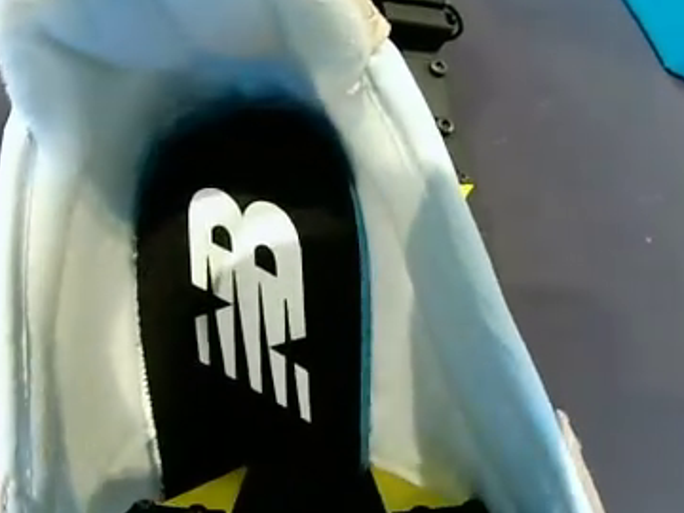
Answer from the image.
Q1. What distance is the surface at (422,493) from the camera at (centimeters)?
A1. It's about 8.4 cm away.

Q2. Please determine how far apart the surface at (531,329) and the surface at (567,230) are. Use centimeters.
A2. The distance is about 4.7 cm.

Q3. camera to the surface at (635,206) distance pls
Use centimeters.
A3. That's 16.1 cm.

Q4. Now find how far the surface at (635,206) is from the surface at (527,198). Use centimeters.
A4. Somewhere around 7.0 cm.

Q5. In the actual world, the surface at (422,493) is how far from the surface at (532,289) (centimeters)?
A5. Best guess: 9.5 cm.

Q6. Would you say the surface at (527,198) lies more than 37 cm from where the camera is?
A6. no

Q7. Please report the distance between the lens and the surface at (531,329). Use centimeters.
A7. The camera is 14.3 cm from the surface at (531,329).

